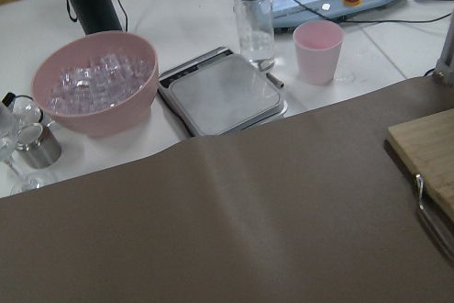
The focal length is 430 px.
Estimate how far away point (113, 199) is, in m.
0.476
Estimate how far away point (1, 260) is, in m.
0.445
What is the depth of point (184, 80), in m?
0.696
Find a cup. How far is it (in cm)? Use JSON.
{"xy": [318, 39], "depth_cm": 66.4}
